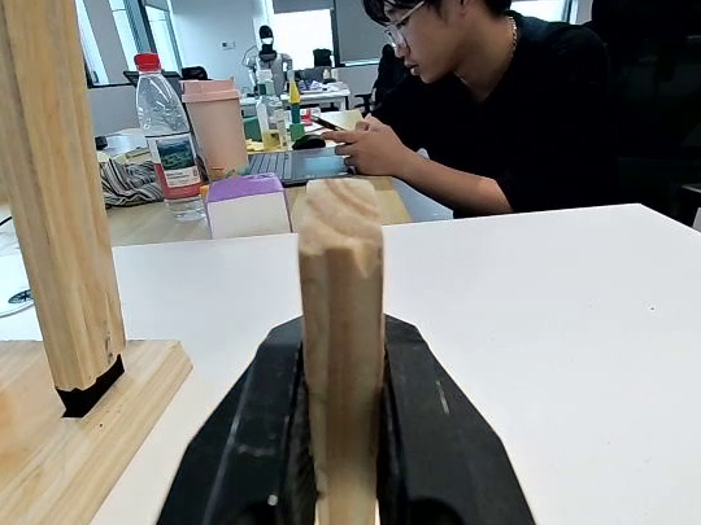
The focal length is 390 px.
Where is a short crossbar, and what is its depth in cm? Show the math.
Position in the image: (340, 326)
Edges: (309, 395), (379, 394)
Apparent size = √((379 - 309)² + (395 - 394)²) = 70 px
True size ≈ 1.2 cm
Depth = focal length · true size / apparent size = 390 · 1.2 / 70 = 6.7 cm
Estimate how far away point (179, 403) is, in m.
0.25
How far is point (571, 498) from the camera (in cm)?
17.7
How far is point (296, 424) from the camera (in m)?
0.06
